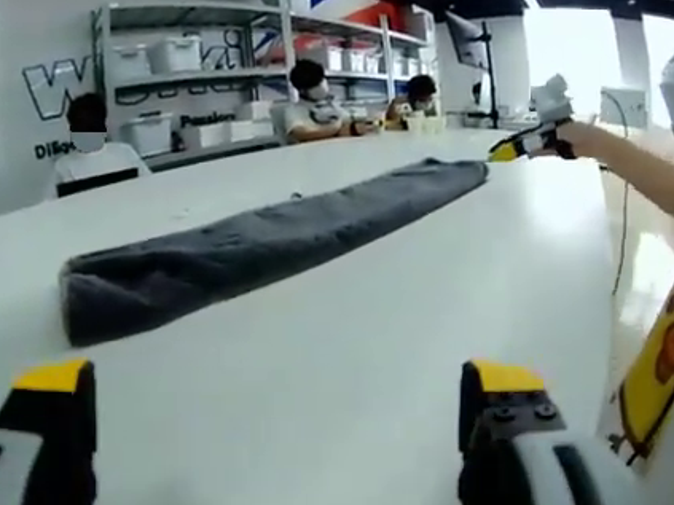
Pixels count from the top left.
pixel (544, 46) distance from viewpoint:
419 centimeters
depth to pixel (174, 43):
182 centimeters
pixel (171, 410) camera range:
17 centimeters
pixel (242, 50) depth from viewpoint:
269 centimeters
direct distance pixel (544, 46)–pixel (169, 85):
580 centimeters
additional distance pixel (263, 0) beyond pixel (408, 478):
242 centimeters
